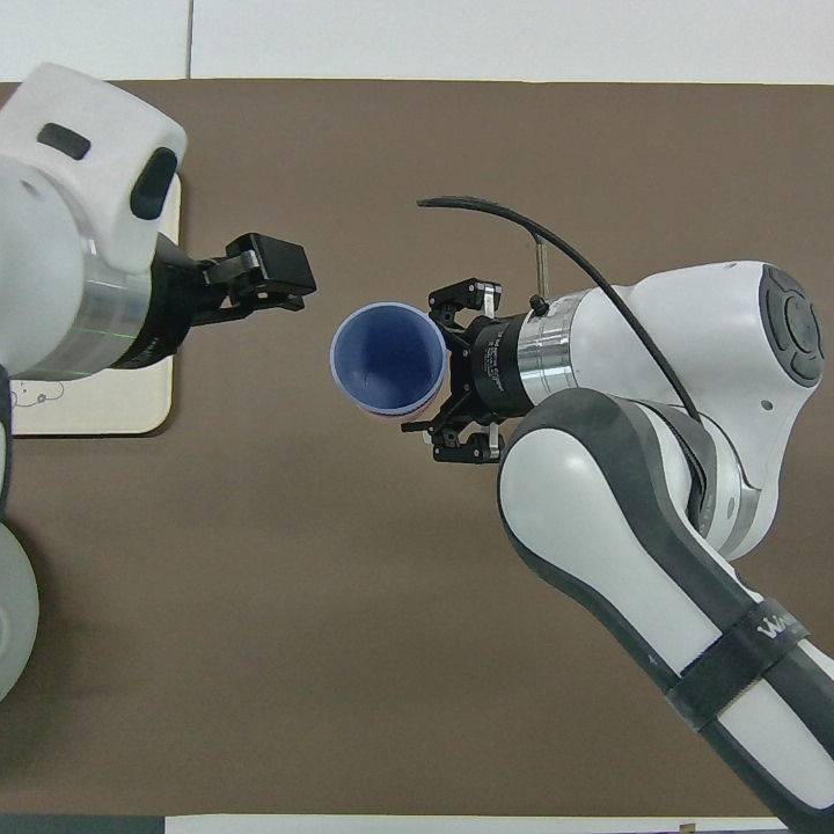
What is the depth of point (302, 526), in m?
0.847
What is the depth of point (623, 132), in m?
0.892
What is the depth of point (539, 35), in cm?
91.5
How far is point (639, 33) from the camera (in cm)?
91.4
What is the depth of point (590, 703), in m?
0.819
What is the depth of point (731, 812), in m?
0.813
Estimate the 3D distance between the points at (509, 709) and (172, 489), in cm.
42.4
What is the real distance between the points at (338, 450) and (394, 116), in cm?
38.0
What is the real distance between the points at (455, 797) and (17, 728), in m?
0.455
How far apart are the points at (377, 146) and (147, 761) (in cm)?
69.6
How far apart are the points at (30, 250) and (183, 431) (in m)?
0.630
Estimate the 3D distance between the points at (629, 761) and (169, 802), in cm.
47.2
